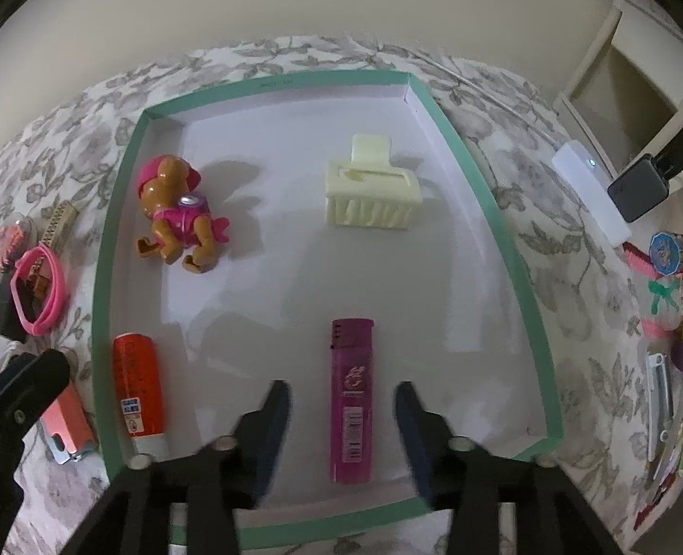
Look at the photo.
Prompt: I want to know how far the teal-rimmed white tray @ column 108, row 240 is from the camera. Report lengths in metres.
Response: 0.133 metres

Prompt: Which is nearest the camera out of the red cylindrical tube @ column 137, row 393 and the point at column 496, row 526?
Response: The point at column 496, row 526

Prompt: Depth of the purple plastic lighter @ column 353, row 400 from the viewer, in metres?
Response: 0.123 metres

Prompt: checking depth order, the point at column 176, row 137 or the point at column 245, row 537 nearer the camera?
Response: The point at column 245, row 537

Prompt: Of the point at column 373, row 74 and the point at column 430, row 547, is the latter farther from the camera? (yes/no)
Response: No

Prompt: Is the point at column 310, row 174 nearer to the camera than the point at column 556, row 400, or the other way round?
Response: The point at column 556, row 400

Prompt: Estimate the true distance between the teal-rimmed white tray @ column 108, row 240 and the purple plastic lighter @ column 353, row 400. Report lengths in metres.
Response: 0.163 metres

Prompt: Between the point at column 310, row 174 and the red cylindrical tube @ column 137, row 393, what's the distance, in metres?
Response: 0.162 metres

